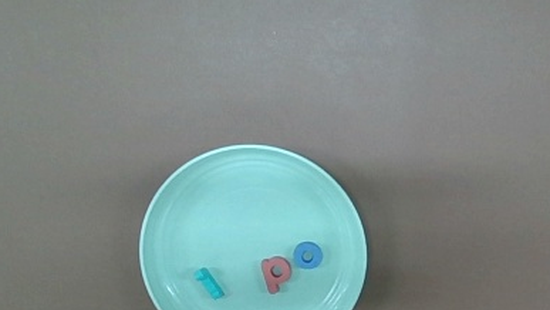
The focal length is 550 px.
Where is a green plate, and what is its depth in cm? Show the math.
Location: (239, 206)
Edge pixels: (139, 253), (365, 253)
Span in the image = 365 - 139 = 226 px
Real span ≈ 19.9 cm
Depth = focal length * real span / span in the image = 550 * 19.9 / 226 = 48.4 cm
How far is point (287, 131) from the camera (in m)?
0.483
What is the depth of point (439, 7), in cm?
46.2
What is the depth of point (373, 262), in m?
0.513
